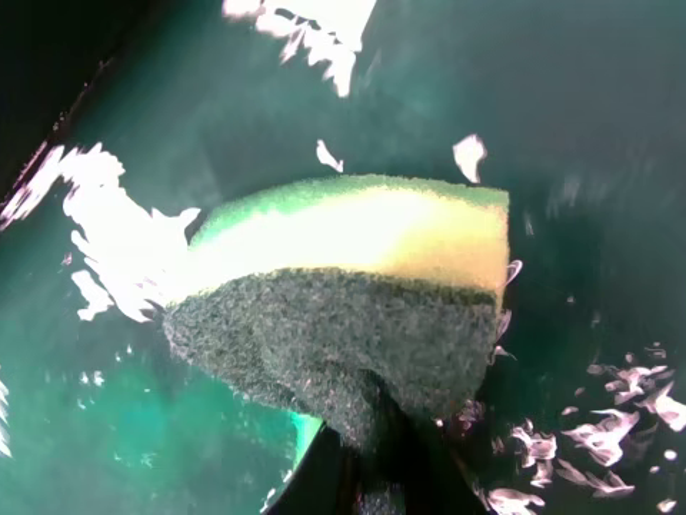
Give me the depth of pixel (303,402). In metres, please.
Close to 0.080 metres.

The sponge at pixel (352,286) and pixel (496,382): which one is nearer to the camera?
Going with the sponge at pixel (352,286).

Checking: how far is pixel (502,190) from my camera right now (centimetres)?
8.5 centimetres or so.

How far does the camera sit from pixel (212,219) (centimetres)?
I'd estimate 9.5 centimetres.

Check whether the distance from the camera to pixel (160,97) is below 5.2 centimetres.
no

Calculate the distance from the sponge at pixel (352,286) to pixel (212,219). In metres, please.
They're about 0.037 metres apart.

